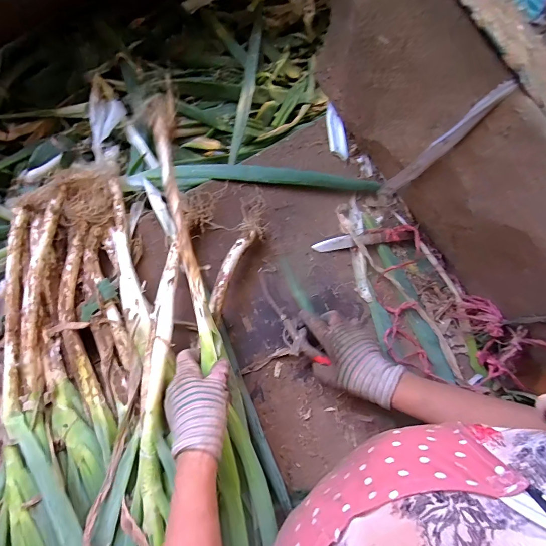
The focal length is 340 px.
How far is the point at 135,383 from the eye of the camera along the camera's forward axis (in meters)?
0.497

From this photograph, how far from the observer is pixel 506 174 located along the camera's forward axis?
351 millimetres

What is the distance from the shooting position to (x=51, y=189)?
1.832ft

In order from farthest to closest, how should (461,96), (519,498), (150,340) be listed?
(150,340) → (461,96) → (519,498)

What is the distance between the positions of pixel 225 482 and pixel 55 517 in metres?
0.232

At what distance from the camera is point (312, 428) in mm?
535

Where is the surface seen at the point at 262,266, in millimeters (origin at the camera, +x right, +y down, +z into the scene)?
(-19, -11, 606)

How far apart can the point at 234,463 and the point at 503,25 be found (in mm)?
533

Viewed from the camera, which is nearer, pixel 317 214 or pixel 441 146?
pixel 441 146

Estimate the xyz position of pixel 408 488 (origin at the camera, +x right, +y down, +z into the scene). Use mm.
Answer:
(103, 164, 261)

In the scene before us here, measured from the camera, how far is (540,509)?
200mm

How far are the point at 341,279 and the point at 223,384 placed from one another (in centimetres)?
29.0

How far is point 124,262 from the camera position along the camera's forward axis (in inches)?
22.21

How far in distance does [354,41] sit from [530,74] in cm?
26.6

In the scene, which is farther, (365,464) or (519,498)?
(365,464)

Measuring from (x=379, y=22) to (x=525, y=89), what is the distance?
0.219 metres

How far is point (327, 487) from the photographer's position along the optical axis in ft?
1.081

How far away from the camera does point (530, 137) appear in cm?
31.4

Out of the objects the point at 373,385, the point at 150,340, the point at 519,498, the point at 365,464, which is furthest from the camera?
the point at 150,340

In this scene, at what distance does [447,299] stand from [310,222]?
26.9 centimetres

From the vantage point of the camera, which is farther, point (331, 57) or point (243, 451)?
point (331, 57)

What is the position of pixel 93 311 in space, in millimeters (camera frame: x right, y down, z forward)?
(-282, 61, 537)

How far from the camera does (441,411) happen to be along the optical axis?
0.413 meters
